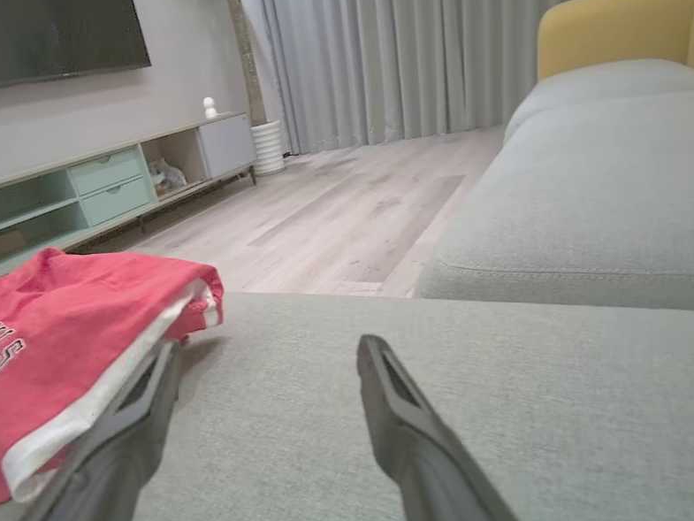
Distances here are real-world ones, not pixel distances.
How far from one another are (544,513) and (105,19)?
2896 millimetres

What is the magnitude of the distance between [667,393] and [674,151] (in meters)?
0.579

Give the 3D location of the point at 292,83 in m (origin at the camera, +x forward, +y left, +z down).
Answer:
(3.855, 0.477, -1.483)

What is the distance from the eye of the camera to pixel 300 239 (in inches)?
71.16

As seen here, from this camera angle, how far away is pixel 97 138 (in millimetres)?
2318

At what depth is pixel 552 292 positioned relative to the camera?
49.6cm

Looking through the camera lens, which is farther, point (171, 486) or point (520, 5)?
point (520, 5)

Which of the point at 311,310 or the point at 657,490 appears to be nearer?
the point at 657,490

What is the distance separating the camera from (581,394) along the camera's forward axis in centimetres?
24.3

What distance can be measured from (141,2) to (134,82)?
48.8 cm

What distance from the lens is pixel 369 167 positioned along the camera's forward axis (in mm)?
2916

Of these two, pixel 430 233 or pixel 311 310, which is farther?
pixel 430 233

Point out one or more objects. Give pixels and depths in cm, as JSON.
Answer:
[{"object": "garment", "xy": [50, 352], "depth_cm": 24.8}, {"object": "TV", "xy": [17, 20], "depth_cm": 186.1}]

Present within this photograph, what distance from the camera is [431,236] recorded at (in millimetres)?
1592

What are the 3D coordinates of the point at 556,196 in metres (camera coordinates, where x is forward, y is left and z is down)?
(0.619, -0.260, -0.077)

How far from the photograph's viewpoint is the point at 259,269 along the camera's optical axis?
1569 millimetres

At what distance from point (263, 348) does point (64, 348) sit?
144mm

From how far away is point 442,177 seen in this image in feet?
7.677
